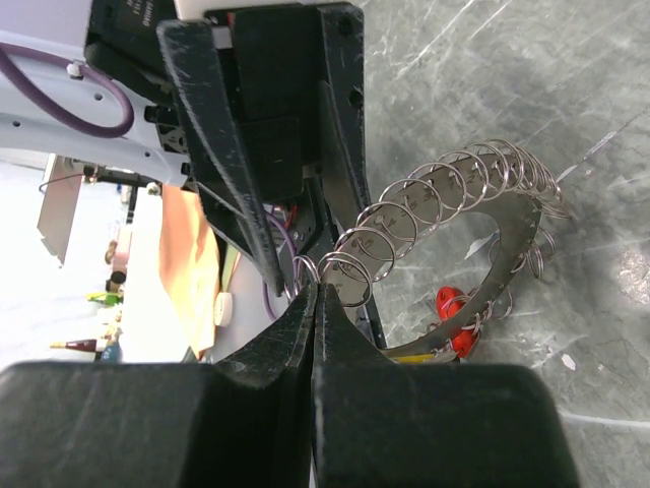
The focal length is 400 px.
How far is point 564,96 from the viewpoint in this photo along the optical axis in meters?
0.221

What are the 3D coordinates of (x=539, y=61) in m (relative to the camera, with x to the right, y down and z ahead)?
(0.125, -0.109, 0.238)

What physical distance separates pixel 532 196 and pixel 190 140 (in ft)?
0.533

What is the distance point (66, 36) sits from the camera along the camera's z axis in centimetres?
28.3

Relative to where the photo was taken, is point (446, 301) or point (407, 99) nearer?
point (446, 301)

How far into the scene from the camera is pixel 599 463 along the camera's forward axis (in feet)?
0.588

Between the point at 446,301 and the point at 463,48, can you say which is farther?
the point at 463,48

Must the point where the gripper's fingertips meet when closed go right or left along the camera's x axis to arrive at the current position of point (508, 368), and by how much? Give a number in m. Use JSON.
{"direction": "right", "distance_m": 0.020}

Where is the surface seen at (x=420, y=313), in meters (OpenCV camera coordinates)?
(0.066, 0.053, 0.297)

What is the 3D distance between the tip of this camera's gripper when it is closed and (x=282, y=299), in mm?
386

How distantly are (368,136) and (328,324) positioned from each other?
0.331 m

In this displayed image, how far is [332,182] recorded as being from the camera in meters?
0.214

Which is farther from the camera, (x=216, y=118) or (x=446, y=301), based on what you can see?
(x=446, y=301)

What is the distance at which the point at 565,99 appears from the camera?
220 mm

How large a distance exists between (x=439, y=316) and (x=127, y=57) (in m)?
0.257

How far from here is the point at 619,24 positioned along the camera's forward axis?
201mm

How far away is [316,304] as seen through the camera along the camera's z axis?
119mm

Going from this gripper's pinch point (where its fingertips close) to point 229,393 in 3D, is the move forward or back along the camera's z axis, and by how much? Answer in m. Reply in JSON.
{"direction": "back", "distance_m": 0.109}

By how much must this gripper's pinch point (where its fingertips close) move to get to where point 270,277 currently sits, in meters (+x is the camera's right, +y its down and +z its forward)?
(-0.022, -0.003, 0.028)

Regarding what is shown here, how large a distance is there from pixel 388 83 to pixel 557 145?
0.671 feet

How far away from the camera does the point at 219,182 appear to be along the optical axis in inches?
7.98

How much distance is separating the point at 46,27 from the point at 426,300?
337 millimetres

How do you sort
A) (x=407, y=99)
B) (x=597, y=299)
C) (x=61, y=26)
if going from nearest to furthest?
(x=597, y=299) → (x=61, y=26) → (x=407, y=99)

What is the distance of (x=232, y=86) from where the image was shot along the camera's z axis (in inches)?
7.25

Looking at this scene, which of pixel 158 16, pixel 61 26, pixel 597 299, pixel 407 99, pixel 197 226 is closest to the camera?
pixel 597 299

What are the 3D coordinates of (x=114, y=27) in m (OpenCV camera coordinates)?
(-0.122, -0.119, 0.220)

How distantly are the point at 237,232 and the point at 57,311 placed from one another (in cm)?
269.6
